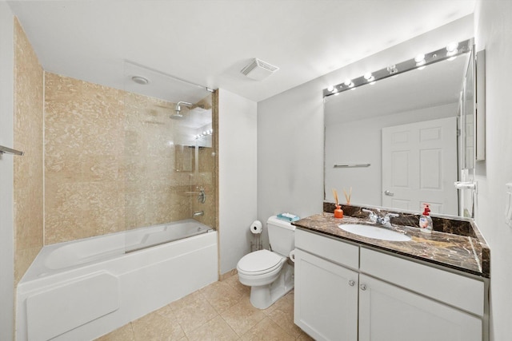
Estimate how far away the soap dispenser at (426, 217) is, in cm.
132.7
